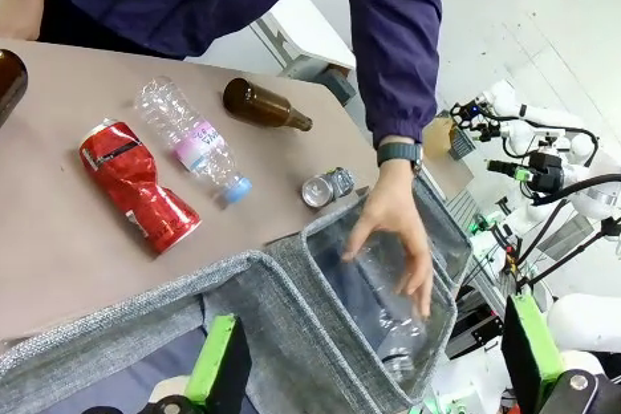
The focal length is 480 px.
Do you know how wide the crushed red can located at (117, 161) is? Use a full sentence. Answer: A grasp on the crushed red can located at (117, 161) requires a jaw opening of about 0.048 m.
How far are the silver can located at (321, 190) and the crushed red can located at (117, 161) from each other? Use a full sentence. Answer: The straight-line distance between the silver can located at (321, 190) and the crushed red can located at (117, 161) is 0.375 m.
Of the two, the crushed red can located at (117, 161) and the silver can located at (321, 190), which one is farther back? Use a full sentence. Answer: Of the crushed red can located at (117, 161) and the silver can located at (321, 190), the more distant from the viewpoint is the silver can.
